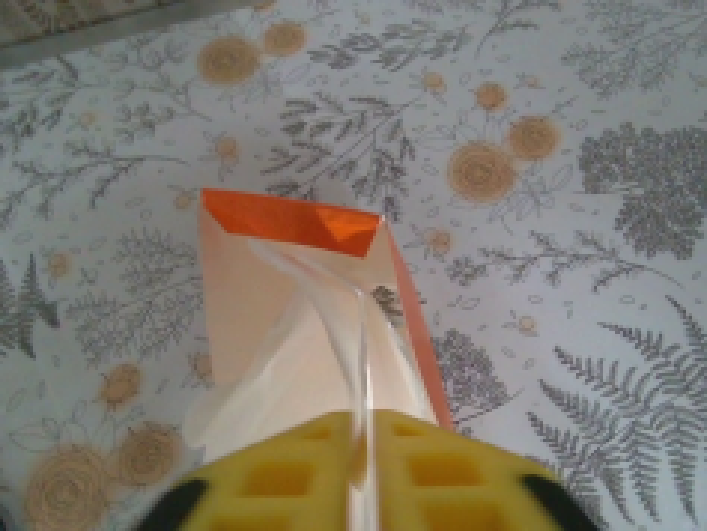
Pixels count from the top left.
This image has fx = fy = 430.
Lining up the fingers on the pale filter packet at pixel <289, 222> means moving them 1.9 cm left and 3.3 cm up.
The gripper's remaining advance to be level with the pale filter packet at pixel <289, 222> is 4.1 cm.
